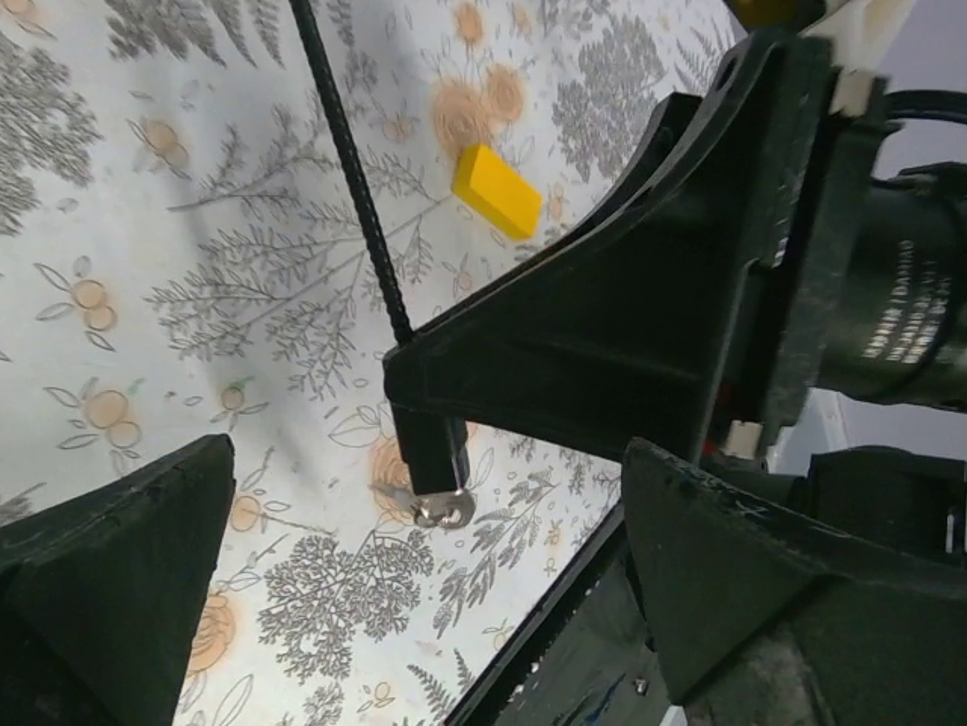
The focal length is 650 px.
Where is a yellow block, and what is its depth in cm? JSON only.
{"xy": [491, 188], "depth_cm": 31.6}
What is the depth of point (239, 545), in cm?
23.4
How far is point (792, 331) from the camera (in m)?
0.15
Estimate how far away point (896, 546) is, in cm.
34.0
